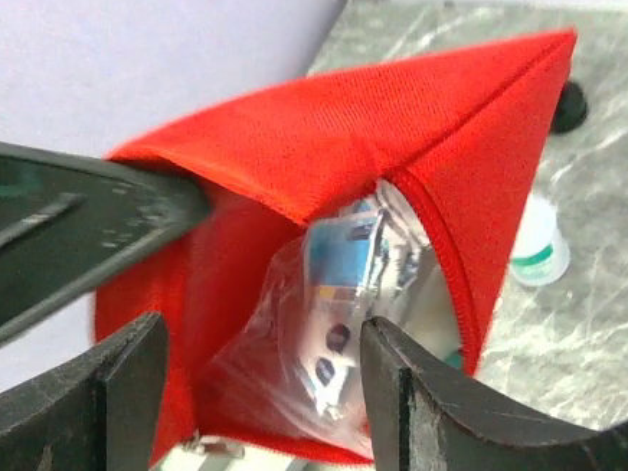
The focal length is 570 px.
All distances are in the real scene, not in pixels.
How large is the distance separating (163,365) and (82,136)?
44.9 centimetres

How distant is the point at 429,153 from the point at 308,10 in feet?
1.955

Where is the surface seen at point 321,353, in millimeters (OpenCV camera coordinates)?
(2, 39, 185)

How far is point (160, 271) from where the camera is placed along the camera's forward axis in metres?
0.168

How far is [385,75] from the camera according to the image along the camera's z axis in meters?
0.162

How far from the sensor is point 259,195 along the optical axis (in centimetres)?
12.8

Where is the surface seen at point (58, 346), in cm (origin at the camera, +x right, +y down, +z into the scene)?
(-26.8, 11.6, 57.3)

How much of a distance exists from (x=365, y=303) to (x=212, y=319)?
0.054 meters

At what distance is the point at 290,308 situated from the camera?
0.651 ft

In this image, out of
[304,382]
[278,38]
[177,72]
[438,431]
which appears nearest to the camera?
[438,431]

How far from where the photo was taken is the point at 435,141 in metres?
0.141

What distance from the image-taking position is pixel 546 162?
466 millimetres

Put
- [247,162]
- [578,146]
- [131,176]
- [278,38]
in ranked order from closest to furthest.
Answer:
1. [247,162]
2. [131,176]
3. [578,146]
4. [278,38]

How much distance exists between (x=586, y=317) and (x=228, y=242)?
0.310m

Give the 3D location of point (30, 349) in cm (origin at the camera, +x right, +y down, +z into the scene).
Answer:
(-28.7, 11.5, 55.3)

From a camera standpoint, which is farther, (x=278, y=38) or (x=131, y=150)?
(x=278, y=38)

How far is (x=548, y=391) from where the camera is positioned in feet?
1.295

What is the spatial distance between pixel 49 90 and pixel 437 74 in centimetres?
43.4

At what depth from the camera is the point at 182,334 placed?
17.5cm

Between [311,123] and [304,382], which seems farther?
[304,382]

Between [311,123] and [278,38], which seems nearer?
[311,123]

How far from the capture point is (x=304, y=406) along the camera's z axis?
18.9 cm

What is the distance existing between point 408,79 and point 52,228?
0.107 m
